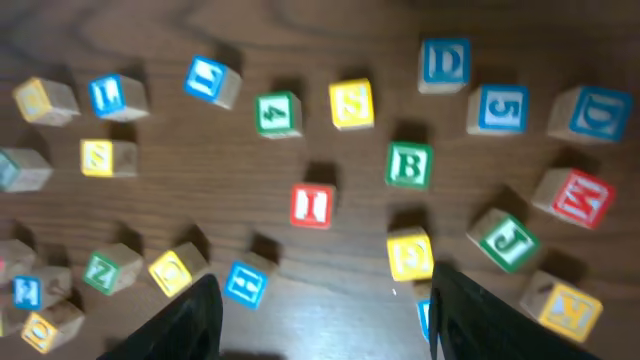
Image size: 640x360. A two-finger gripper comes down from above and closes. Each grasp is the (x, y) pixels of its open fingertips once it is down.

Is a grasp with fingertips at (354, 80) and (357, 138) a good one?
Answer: Yes

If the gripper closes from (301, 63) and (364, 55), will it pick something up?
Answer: No

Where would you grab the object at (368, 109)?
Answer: [[322, 114], [386, 104]]

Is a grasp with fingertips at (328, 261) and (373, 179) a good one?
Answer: No

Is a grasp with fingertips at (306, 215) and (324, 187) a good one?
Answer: No

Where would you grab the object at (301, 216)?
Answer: [[286, 202], [349, 204]]

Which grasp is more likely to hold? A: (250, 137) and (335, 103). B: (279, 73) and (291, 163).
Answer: B

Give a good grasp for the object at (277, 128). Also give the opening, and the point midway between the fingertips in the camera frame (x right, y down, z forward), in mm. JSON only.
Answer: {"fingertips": [[253, 120], [314, 115]], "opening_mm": 53, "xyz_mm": [-28, -50, 271]}

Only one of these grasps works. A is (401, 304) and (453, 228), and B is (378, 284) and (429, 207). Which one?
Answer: B

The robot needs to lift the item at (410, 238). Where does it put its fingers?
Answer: [[375, 253], [441, 244]]

